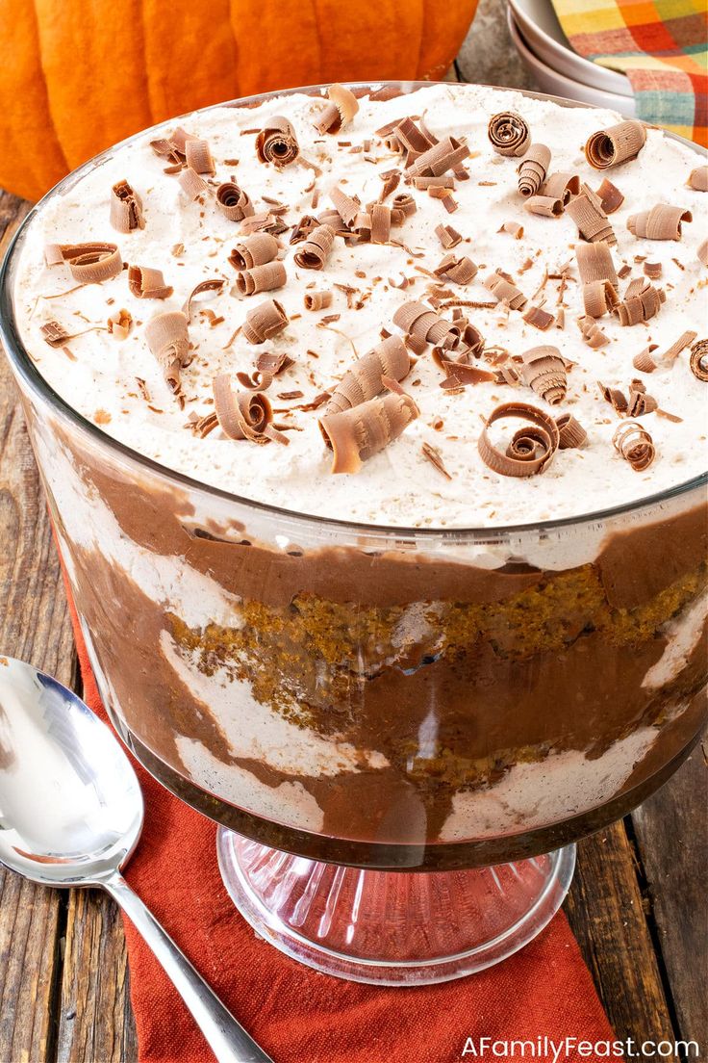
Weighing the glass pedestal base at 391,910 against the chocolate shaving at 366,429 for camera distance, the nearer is the chocolate shaving.
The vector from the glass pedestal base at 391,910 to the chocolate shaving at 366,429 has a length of 0.21 m.
